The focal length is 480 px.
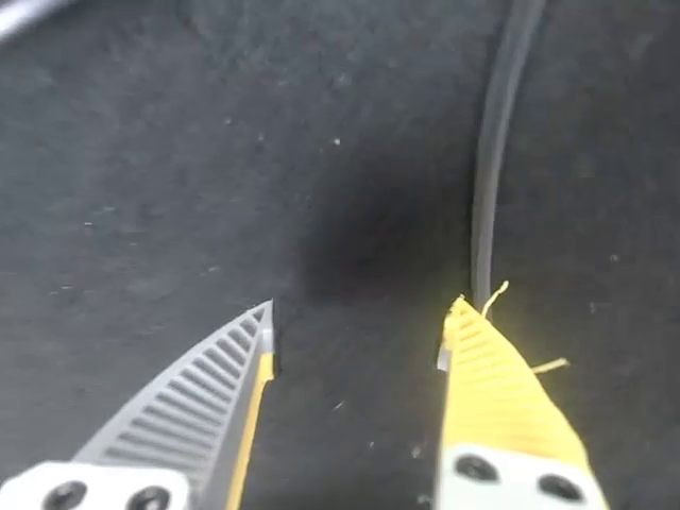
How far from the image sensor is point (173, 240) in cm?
11.9

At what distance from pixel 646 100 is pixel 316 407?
124 millimetres

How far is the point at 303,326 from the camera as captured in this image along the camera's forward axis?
0.137 meters

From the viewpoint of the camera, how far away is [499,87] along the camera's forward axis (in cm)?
9.4

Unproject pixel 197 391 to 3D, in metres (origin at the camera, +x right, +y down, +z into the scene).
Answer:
(-0.025, 0.028, 0.093)

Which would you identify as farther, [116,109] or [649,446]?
[649,446]

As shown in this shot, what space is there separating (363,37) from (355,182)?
0.030 m

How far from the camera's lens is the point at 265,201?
0.111 meters

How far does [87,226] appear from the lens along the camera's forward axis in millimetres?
118

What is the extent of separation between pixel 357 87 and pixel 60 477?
0.082m

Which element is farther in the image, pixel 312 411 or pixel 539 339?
pixel 312 411

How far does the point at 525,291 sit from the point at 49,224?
12.0 centimetres

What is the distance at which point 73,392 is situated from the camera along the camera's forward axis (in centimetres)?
16.2

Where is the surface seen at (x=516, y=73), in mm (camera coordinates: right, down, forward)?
(36, -33, 92)

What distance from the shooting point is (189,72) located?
94mm

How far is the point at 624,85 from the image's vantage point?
0.304 feet

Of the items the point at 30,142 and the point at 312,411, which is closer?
the point at 30,142
